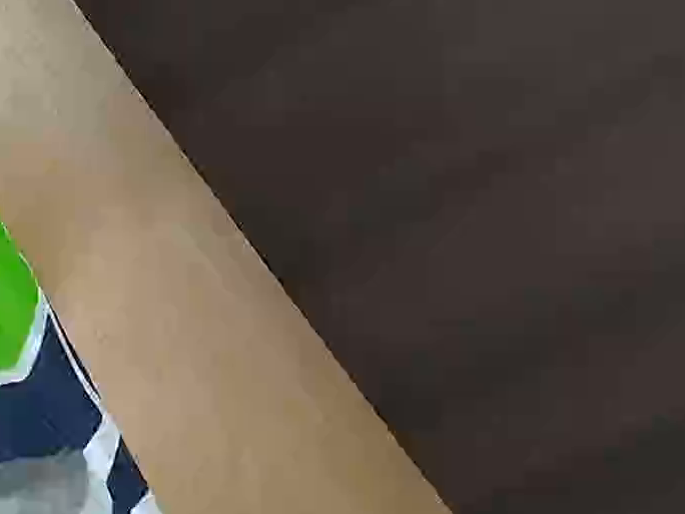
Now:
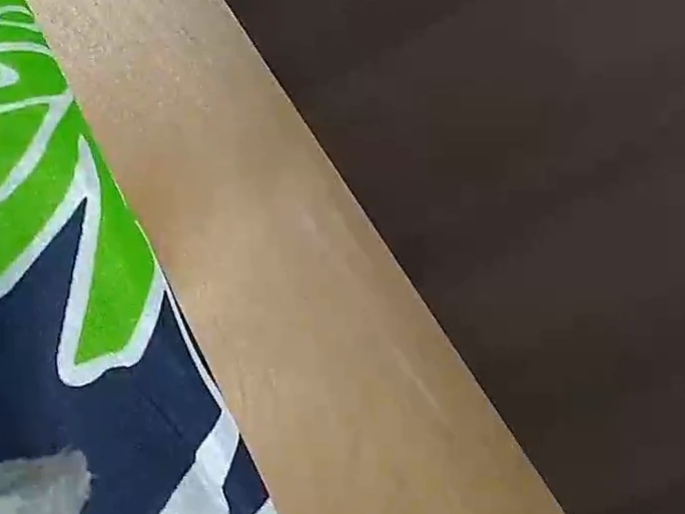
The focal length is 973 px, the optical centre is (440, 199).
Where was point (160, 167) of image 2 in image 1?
[44, 204]
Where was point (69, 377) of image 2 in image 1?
out of view
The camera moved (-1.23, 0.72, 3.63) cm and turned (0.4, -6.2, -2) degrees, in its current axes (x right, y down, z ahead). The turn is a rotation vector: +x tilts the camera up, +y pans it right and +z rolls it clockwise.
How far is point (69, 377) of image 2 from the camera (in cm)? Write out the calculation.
Same point in image 1: out of view, so can't triangulate
Estimated depth ≈ 19.1 cm
